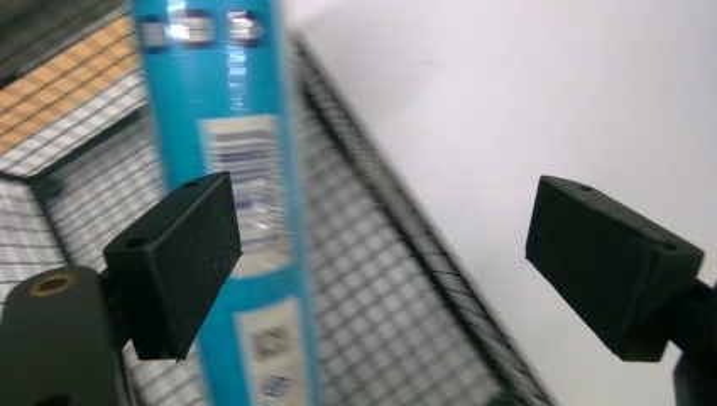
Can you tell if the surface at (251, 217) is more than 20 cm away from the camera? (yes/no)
no
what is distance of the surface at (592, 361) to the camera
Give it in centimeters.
23.3 cm
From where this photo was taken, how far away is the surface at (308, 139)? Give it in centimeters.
25.6 cm
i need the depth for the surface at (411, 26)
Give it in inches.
10.6 in
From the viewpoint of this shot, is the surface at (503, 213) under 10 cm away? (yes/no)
no
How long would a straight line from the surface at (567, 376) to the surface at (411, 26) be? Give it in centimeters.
26.1 cm
